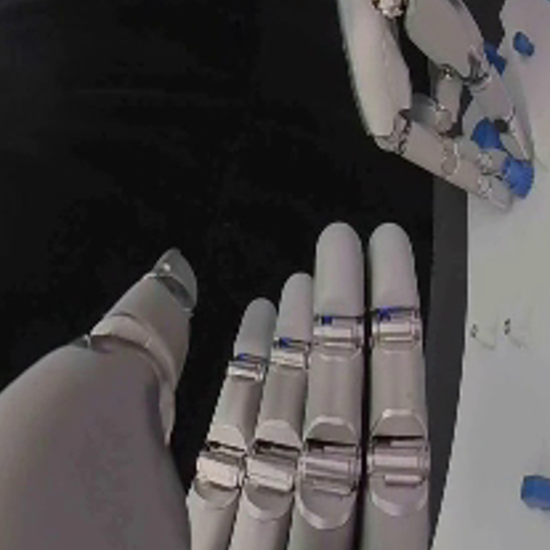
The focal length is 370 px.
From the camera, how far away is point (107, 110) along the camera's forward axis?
0.780 m

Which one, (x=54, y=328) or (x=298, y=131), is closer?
(x=54, y=328)

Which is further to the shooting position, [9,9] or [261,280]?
[9,9]

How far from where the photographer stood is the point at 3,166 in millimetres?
697

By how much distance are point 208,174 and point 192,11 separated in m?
0.491

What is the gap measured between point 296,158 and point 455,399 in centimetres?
57.2

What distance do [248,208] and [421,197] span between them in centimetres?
36.9

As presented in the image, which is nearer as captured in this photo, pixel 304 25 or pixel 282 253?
pixel 282 253

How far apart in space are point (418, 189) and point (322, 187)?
21.1 cm

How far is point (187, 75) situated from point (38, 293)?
1.784 feet

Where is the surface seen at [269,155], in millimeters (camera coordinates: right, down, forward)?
(-4, -201, 778)

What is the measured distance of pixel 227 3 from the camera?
97.9cm

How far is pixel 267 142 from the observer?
0.791 m

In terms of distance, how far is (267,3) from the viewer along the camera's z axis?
991mm

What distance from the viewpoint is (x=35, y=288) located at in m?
0.591

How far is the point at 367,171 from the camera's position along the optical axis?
790 mm

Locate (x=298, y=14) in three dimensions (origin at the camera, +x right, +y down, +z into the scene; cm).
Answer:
(10.1, -57.6, 96.9)

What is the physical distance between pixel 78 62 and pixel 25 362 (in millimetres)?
680

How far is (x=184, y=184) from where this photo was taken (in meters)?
0.722

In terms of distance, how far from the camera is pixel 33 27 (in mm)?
921

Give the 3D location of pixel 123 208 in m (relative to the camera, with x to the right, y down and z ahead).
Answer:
(-0.290, -0.115, 0.681)
